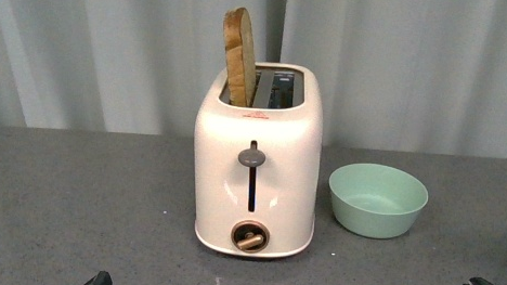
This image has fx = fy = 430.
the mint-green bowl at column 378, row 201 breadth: 4.4 inches
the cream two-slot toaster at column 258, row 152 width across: 4.7 inches
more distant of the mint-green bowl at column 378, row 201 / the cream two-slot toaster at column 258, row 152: the mint-green bowl
